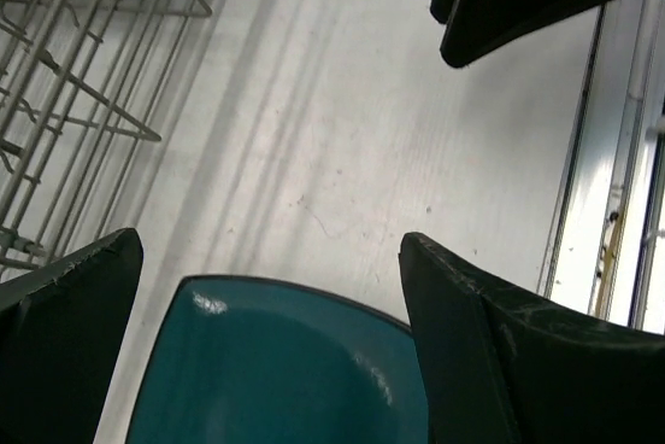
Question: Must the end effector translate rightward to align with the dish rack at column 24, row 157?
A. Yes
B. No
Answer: B

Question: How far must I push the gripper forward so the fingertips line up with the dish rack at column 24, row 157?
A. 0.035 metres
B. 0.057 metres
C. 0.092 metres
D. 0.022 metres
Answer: C

